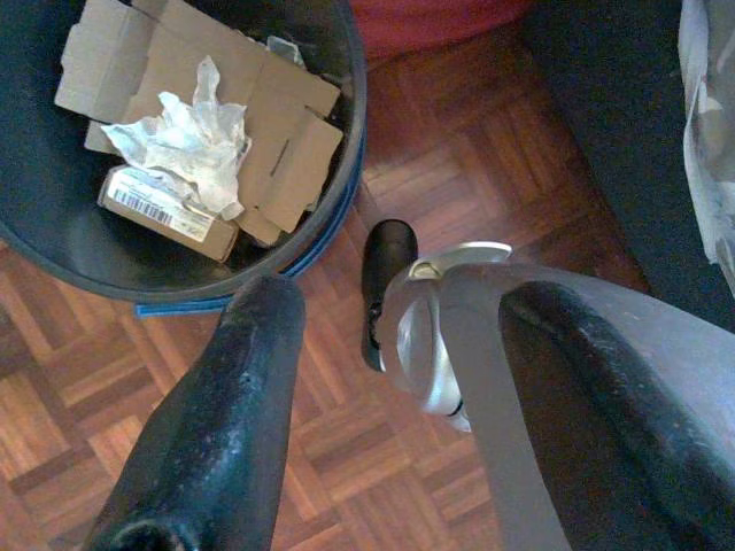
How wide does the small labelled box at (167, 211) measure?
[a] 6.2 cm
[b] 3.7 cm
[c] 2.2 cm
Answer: b
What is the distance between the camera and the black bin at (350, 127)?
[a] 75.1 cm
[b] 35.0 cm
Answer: b
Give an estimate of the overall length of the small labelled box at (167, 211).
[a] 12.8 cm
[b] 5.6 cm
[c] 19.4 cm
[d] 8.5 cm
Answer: a
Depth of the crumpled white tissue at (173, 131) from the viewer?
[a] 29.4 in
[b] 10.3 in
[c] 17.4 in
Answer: c
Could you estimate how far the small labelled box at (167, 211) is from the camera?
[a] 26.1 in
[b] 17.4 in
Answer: b
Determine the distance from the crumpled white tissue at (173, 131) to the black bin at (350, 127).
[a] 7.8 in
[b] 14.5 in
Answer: a
